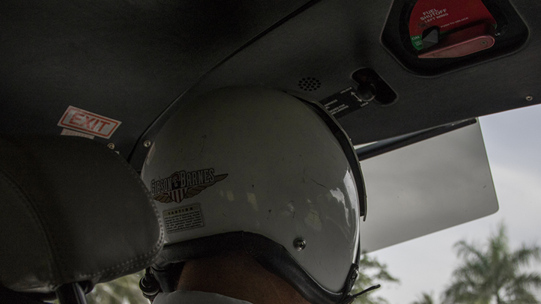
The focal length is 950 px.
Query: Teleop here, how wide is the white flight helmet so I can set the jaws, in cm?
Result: 25.5
